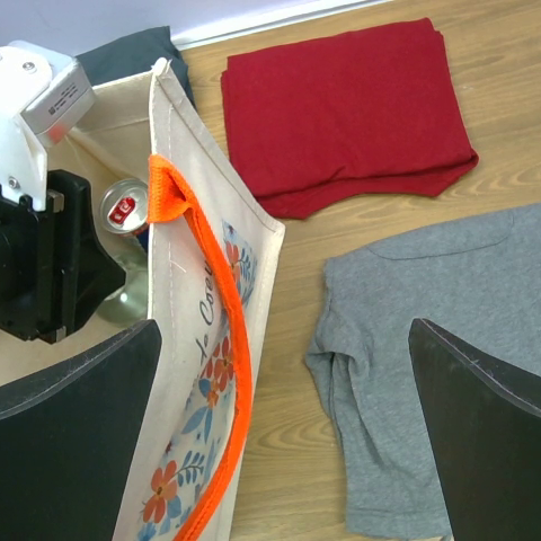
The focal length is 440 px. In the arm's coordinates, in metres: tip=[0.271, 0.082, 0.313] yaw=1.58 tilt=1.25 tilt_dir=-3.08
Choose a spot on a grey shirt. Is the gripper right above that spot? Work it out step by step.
Grey shirt: at (497, 276)
Where the gripper would land: (341, 402)
Gap right in the picture ~ 0.152 m
Gap up in the picture ~ 0.109 m
Picture right, in the arm's axes = (cos(yaw), sin(yaw)) = (cos(1.58), sin(1.58)) = (-0.009, 1.000)
Picture up, in the arm's axes = (-sin(yaw), cos(yaw)) = (-1.000, -0.009)
Move = gap right * picture right + gap up * picture up = 0.152 * (-0.009, 1.000) + 0.109 * (-1.000, -0.009) = (-0.110, 0.151) m
Goal = tip + move = (0.271, 0.082) + (-0.110, 0.151) = (0.161, 0.233) m
Length of the move = sqrt((-0.110)**2 + 0.151**2) = 0.187 m
Lined up (within 0.02 m)? 0.187 >= 0.02, so no
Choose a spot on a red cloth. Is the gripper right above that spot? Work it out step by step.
Red cloth: at (349, 113)
Where the gripper would land: (341, 402)
Gap right in the picture ~ 0.025 m
Gap up in the picture ~ 0.322 m
Picture right, in the arm's axes = (cos(yaw), sin(yaw)) = (cos(1.58), sin(1.58)) = (-0.009, 1.000)
Picture up, in the arm's axes = (-sin(yaw), cos(yaw)) = (-1.000, -0.009)
Move = gap right * picture right + gap up * picture up = 0.025 * (-0.009, 1.000) + 0.322 * (-1.000, -0.009) = (-0.322, 0.022) m
Goal = tip + move = (0.271, 0.082) + (-0.322, 0.022) = (-0.051, 0.104) m
Length of the move = sqrt((-0.322)**2 + 0.022**2) = 0.323 m
Lined up (within 0.02 m)? 0.323 >= 0.02, so no
